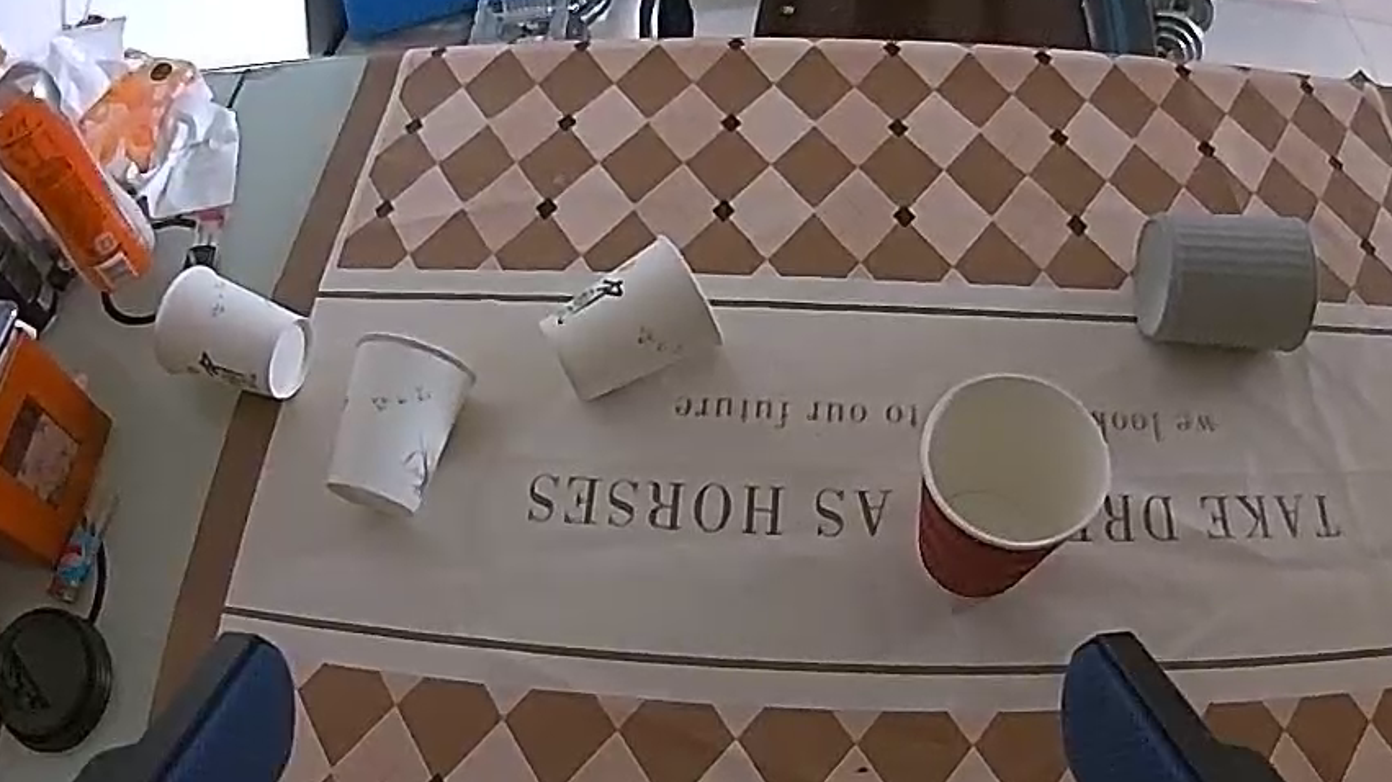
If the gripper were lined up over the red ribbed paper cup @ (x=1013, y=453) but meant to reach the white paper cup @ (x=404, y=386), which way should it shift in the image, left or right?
left
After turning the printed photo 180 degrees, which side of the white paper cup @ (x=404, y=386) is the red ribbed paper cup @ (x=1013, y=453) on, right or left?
left
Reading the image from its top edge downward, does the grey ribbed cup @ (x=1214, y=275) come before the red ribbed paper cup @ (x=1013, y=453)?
yes
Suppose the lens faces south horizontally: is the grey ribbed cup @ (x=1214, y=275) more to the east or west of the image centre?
west
